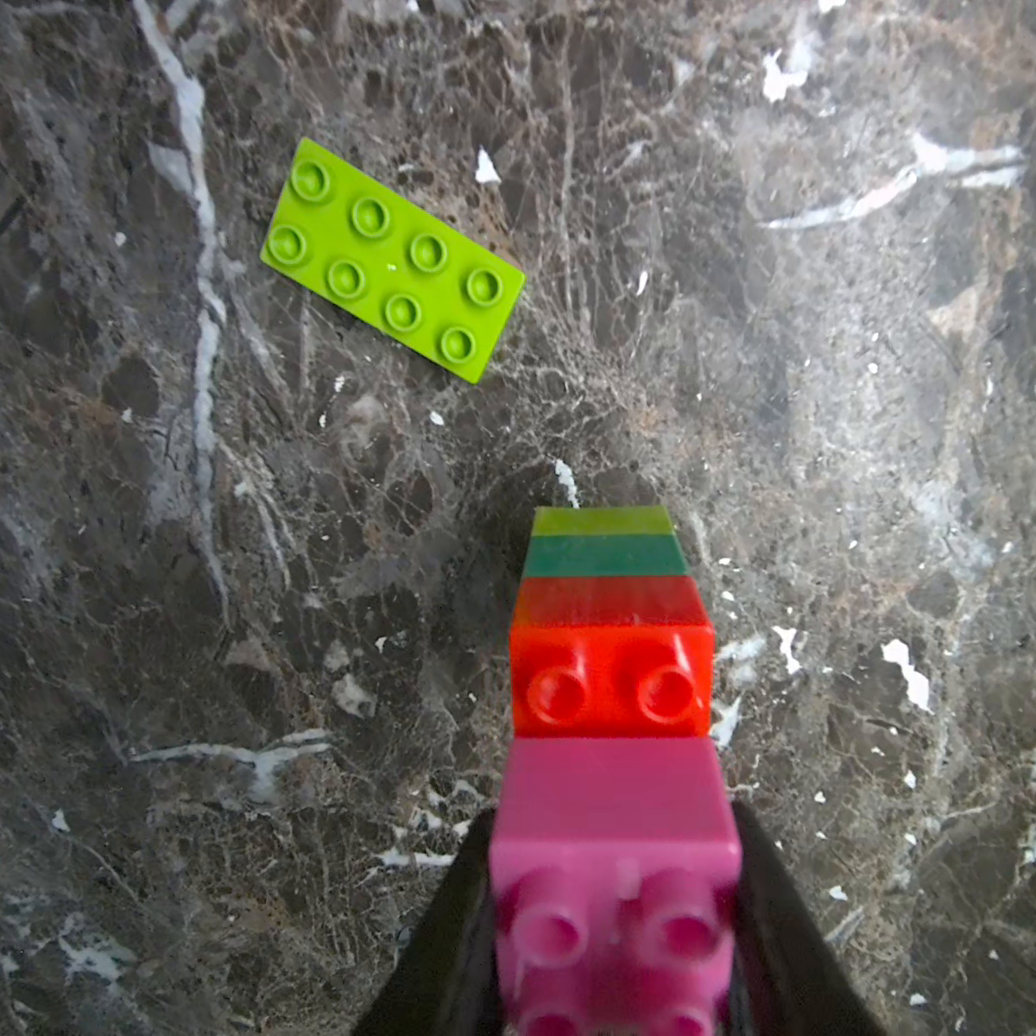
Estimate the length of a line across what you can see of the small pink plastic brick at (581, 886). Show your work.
Real span ≈ 3.1 cm
Opposite edges: (493, 886), (735, 886)
Span in the image = 735 − 493 = 242 px
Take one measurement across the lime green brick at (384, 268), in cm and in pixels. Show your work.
Real span ≈ 3.2 cm
Opposite edges: (357, 316), (420, 208)
Span in the image = √((420 − 357)² + (316 − 208)²) = 125 px
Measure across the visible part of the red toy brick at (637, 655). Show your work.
Real span ≈ 3.1 cm
Opposite edges: (511, 656), (712, 655)
Span in the image = √((712 − 511)² + (656 − 655)²) = 201 px
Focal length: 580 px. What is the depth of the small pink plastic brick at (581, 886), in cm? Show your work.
Distance = focal length × real span ÷ span in the image = 580 × 3.1 ÷ 242 = 7.4 cm
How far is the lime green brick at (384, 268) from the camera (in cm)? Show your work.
Distance = focal length × real span ÷ span in the image = 580 × 3.2 ÷ 125 = 14.8 cm
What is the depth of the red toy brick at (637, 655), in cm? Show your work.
Distance = focal length × real span ÷ span in the image = 580 × 3.1 ÷ 201 = 8.9 cm
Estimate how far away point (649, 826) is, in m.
0.07
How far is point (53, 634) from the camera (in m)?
0.19
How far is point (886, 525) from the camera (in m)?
0.19
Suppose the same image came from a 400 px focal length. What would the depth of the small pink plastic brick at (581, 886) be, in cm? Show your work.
Distance = focal length × real span ÷ span in the image = 400 × 3.1 ÷ 242 = 5.1 cm
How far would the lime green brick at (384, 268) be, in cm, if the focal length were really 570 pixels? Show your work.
Distance = focal length × real span ÷ span in the image = 570 × 3.2 ÷ 125 = 14.6 cm
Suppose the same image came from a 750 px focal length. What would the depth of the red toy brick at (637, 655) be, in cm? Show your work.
Distance = focal length × real span ÷ span in the image = 750 × 3.1 ÷ 201 = 11.6 cm
